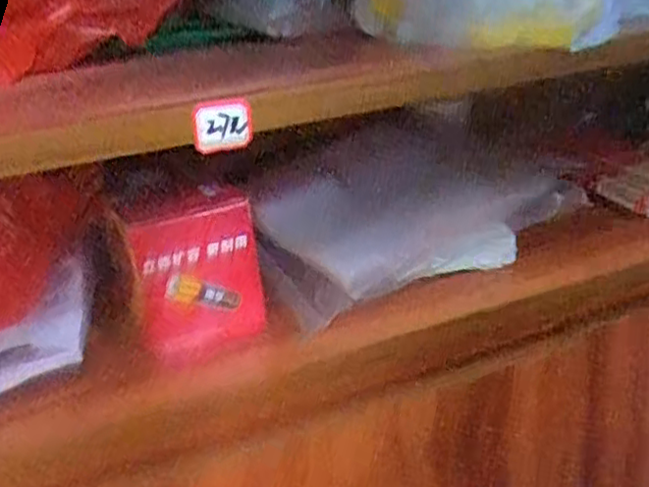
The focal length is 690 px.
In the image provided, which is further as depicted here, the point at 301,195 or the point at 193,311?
the point at 301,195

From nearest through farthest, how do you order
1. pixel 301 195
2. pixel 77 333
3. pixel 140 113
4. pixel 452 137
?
pixel 140 113 → pixel 77 333 → pixel 452 137 → pixel 301 195

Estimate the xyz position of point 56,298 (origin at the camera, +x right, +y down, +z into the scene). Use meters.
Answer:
(-0.159, 0.033, 0.406)

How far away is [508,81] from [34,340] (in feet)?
1.111

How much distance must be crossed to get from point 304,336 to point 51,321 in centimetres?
14.9

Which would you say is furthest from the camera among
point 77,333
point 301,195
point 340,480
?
point 301,195

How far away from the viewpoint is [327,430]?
430 millimetres

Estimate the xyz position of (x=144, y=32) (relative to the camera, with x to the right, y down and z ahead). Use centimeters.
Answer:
(-12.1, -14.2, 46.3)

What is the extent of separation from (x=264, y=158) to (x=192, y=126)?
23.2 centimetres

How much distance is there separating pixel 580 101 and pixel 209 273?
30.6cm

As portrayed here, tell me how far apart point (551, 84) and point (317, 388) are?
0.254 m

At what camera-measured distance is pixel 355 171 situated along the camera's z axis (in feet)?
1.785

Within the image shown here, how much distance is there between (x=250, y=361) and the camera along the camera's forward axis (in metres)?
0.421

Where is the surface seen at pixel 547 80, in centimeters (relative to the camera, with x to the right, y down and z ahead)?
(14.6, -10.7, 45.1)

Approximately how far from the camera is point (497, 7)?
41.7 centimetres

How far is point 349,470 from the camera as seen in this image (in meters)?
0.442

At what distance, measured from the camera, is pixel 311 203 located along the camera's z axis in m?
0.588

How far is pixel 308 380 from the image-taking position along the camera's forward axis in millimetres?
427

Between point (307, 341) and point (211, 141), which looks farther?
point (307, 341)

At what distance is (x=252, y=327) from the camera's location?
0.421 meters

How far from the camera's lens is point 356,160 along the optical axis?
0.528 m

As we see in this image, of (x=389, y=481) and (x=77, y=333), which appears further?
(x=389, y=481)

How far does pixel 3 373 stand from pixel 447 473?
29.8 cm
